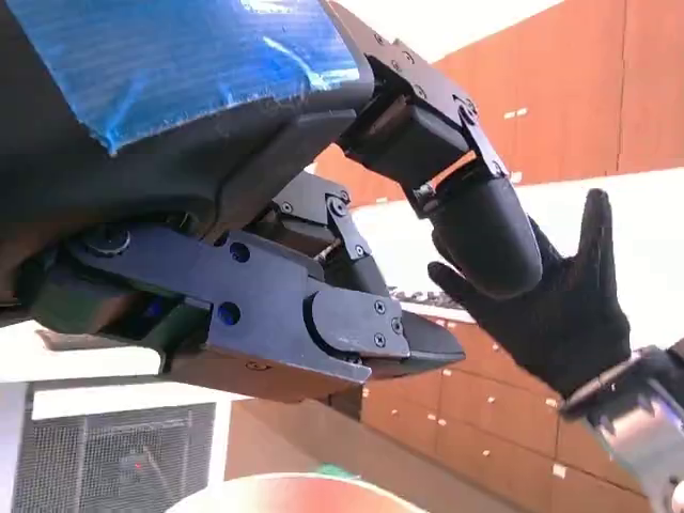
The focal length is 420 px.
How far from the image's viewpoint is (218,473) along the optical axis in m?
1.235

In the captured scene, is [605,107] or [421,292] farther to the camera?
[421,292]

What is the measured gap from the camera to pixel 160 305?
7.7cm

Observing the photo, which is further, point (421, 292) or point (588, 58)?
point (421, 292)

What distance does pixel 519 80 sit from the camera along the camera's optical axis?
2.157 metres

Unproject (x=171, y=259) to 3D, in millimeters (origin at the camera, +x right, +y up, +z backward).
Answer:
(-30, 0, -74)

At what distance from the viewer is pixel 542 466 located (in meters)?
1.849

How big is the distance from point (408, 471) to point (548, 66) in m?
2.214

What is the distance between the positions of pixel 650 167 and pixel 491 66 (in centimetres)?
105.5

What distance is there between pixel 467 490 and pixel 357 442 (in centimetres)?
75.2

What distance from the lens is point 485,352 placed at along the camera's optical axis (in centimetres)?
215.5

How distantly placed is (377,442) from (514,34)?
8.162 ft

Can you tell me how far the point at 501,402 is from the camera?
6.711 ft

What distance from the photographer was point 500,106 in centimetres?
223.6

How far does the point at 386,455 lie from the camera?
96.56 inches

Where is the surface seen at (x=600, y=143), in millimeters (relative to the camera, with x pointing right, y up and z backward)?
(1122, 500, -1797)

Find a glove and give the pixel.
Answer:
(545, 310)
